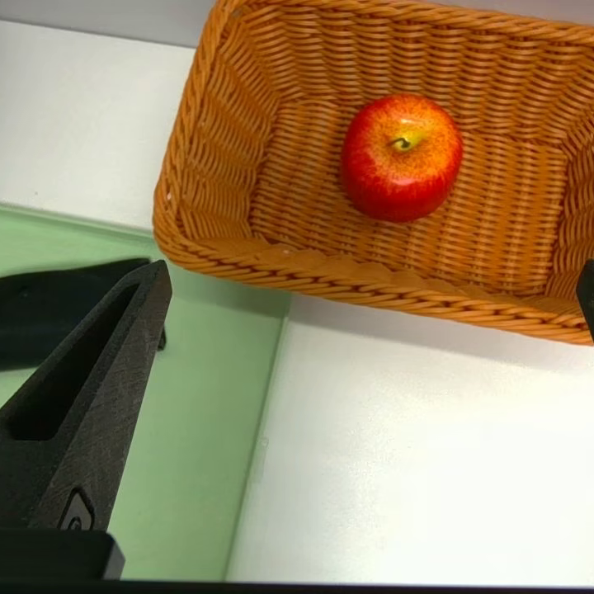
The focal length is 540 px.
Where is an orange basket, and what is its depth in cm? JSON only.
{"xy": [554, 91], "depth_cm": 35.6}
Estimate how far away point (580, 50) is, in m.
0.328
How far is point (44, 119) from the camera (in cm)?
44.0
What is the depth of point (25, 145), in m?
0.436
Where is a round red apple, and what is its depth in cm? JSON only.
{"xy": [400, 157], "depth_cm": 32.5}
